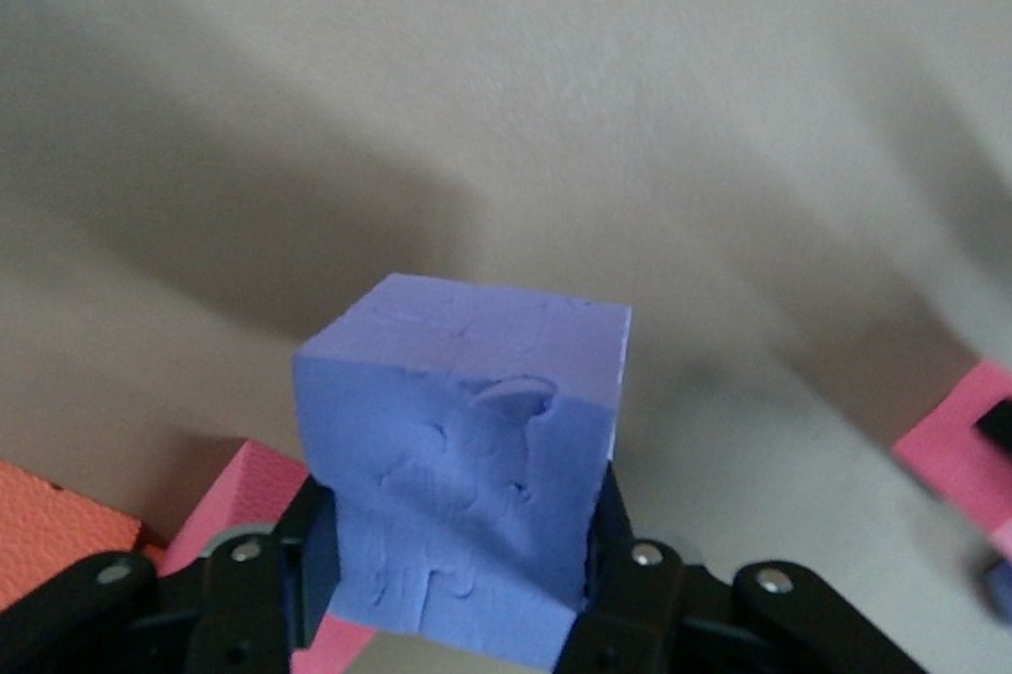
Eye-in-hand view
**Question:** narrower than 3cm, the purple block located at (456, 404)?
**Answer:** No.

**Question:** Give me the direct distance from the orange block located at (8, 530) to the purple block located at (456, 404). I need it in cm.
**Answer:** About 19.4cm.

**Question:** What's the range from the camera to the orange block located at (8, 530)? I need it in cm.
**Answer:** About 22.4cm.

